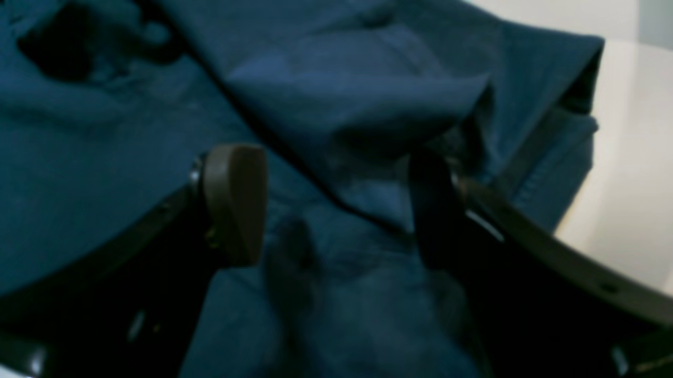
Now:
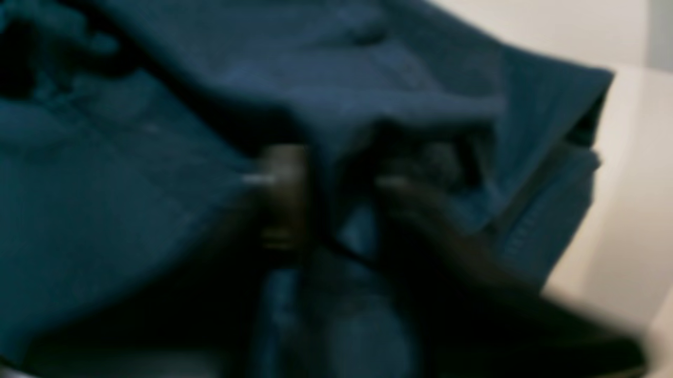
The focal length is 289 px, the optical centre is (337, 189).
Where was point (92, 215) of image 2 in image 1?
[142, 181]
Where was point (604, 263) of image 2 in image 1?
[610, 225]
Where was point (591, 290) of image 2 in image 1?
[600, 251]
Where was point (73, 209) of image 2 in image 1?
[126, 176]
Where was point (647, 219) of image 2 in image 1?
[650, 183]
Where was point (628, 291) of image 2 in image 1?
[637, 253]
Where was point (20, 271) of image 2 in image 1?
[80, 230]
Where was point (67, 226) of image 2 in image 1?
[120, 191]
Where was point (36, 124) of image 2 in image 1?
[97, 106]
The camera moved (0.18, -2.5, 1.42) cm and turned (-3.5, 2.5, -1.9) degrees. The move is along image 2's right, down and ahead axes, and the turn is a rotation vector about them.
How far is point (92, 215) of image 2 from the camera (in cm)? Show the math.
Match in image 1: (142, 181)
Lens distortion: small
Without the rotation = (142, 181) rotated by (3.5, -2.5, 1.9) degrees = (123, 156)
Parallax in y = 156 - 215 = -59 px
Pixels from centre = 156 - 189 = -33 px
Depth = (focal length × move down - pixels from centre × move ahead) / parallax = (289 × (-2.5) - (-33) × 1.42) / (-59) = (-722.5 - (-46.86)) / (-59) = -675.64 / (-59) = 11.5 cm
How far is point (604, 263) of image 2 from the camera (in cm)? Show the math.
Match in image 1: (610, 225)
Lens distortion: small
Without the rotation = (610, 225) rotated by (3.5, -2.5, 1.9) degrees = (584, 215)
Parallax in y = 215 - 263 = -48 px
Pixels from centre = 215 - 189 = 26 px
Depth = (focal length × move down - pixels from centre × move ahead) / parallax = (289 × (-2.5) - 26 × 1.42) / (-48) = (-722.5 - 36.92) / (-48) = -759.42 / (-48) = 15.8 cm
